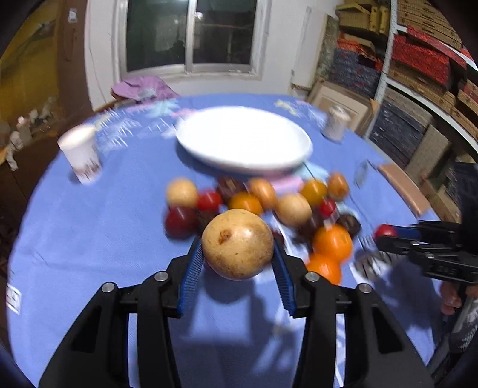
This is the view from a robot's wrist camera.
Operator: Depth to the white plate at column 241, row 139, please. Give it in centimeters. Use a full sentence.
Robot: The distance between the lens and the white plate at column 241, row 139 is 35.3 cm.
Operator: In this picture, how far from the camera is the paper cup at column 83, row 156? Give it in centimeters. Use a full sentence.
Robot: Measured from the camera, the paper cup at column 83, row 156 is 21.0 cm away.
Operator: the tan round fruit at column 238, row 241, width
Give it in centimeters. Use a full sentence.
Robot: A grasp on the tan round fruit at column 238, row 241 requires a jaw opening of about 4.3 cm.
